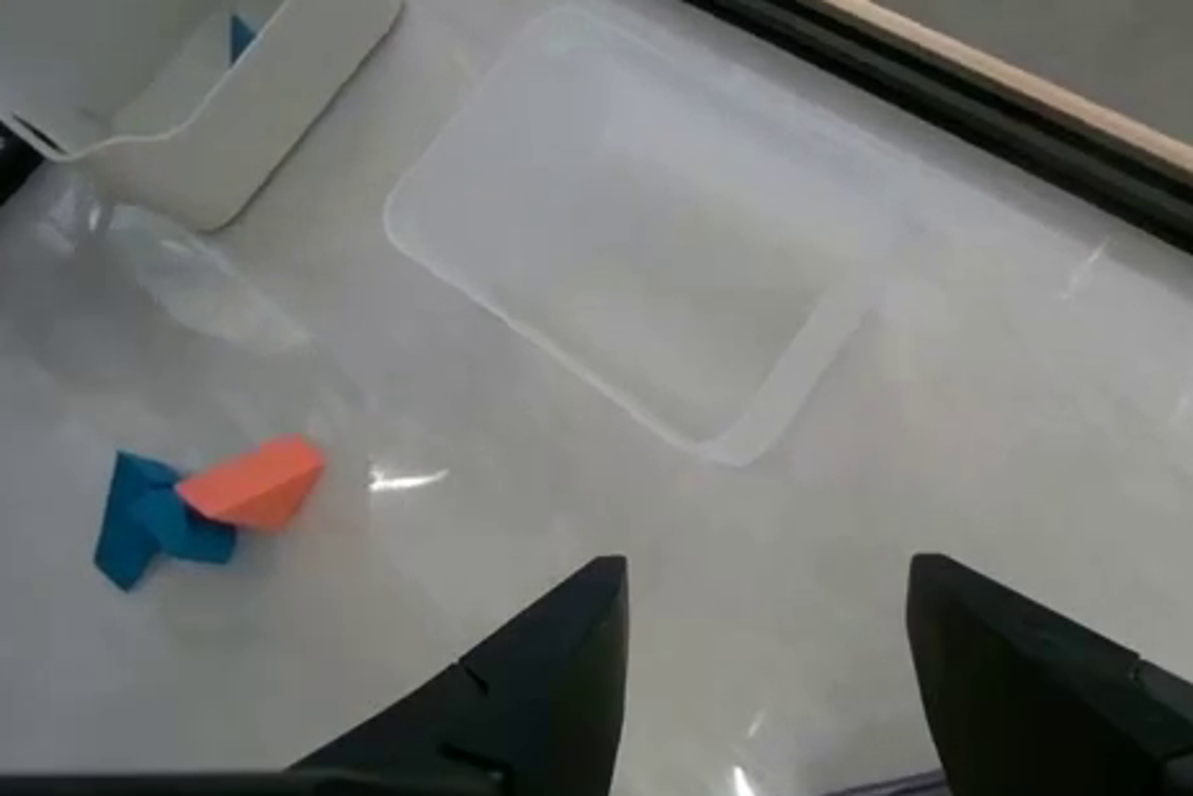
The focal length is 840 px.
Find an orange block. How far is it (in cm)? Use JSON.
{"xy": [246, 493], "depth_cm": 37.0}
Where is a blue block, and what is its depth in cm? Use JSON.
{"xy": [194, 539], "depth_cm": 38.0}
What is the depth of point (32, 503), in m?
0.44
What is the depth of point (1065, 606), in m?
0.31
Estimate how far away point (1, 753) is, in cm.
40.6
